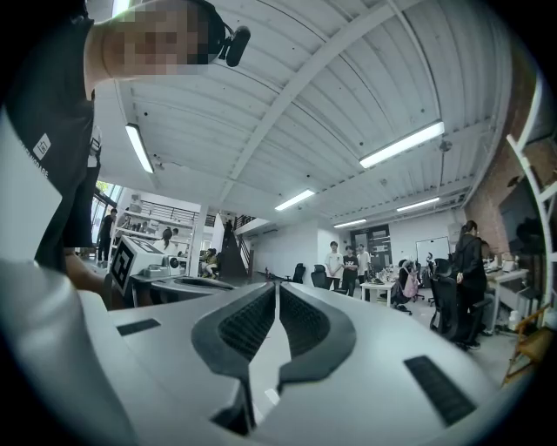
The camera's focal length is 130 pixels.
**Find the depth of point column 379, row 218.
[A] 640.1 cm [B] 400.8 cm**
[B]

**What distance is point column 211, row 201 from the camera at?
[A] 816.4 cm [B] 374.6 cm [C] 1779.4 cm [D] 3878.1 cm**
[B]

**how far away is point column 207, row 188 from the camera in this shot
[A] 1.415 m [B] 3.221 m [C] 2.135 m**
[B]

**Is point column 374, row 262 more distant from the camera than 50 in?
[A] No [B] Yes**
[B]

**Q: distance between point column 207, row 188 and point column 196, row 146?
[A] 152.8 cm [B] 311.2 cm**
[A]

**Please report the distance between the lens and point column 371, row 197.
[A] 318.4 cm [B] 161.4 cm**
[A]

